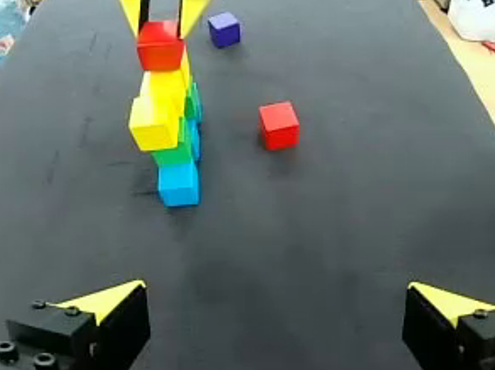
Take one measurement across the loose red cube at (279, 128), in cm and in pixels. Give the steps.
Physical size ≈ 4.3 cm
Endpoints: (276, 104), (283, 149)
Size in the image = √((283 - 276)² + (149 - 104)²) = 46 px
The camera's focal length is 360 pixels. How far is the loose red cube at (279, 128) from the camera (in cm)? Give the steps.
Depth = focal length × physical size / size in the image = 360 × 4.3 / 46 = 33.7 cm
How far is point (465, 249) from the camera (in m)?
0.28
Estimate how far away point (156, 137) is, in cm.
25.8
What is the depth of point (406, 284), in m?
0.27
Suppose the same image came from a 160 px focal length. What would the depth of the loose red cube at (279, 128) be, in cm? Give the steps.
Depth = focal length × physical size / size in the image = 160 × 4.3 / 46 = 15.0 cm
